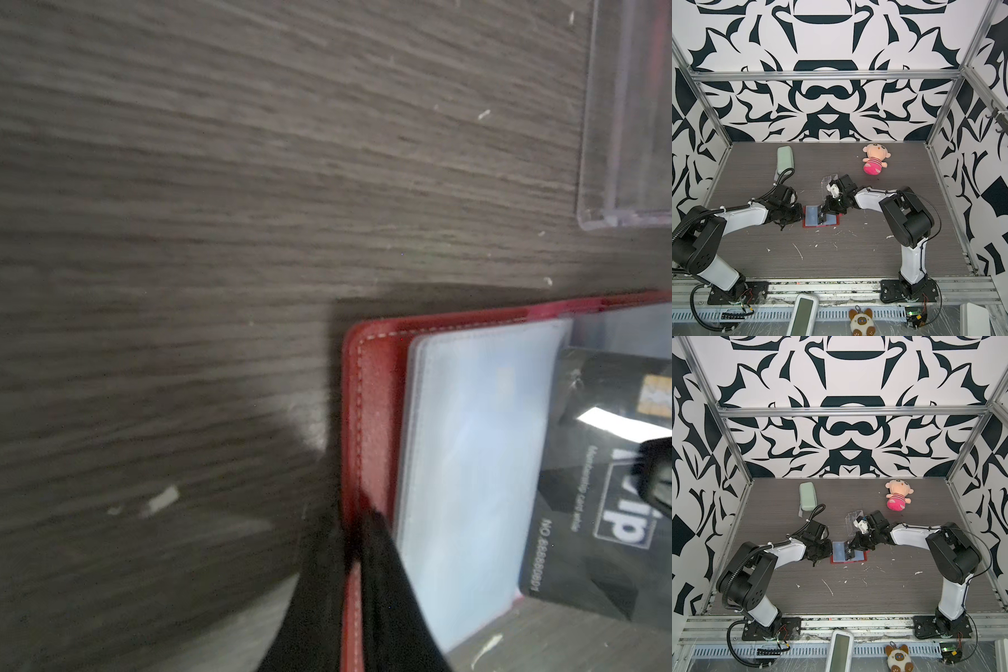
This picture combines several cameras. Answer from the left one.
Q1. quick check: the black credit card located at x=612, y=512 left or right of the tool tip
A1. right

